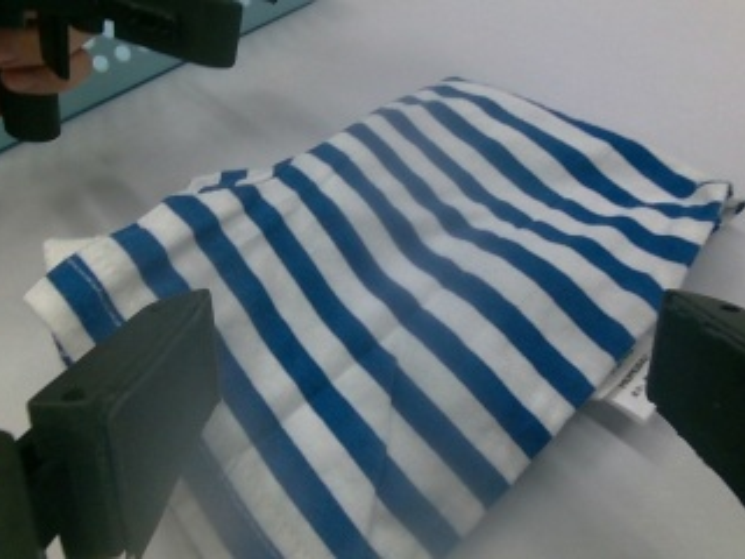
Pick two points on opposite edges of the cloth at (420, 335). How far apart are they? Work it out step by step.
Actual size ≈ 13.8 cm
Endpoints: (337, 135), (490, 503)
Size in the image = √((490 - 337)² + (503 - 135)²) = 399 px
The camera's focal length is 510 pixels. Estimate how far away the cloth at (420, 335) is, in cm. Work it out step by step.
Distance from the camera = focal length · actual size / size in the image = 510 · 13.8 / 399 = 17.6 cm
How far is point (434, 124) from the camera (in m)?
0.208
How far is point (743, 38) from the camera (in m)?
0.253
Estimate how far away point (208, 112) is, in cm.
30.0
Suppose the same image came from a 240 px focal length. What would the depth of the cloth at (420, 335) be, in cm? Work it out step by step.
Distance from the camera = focal length · actual size / size in the image = 240 · 13.8 / 399 = 8.3 cm
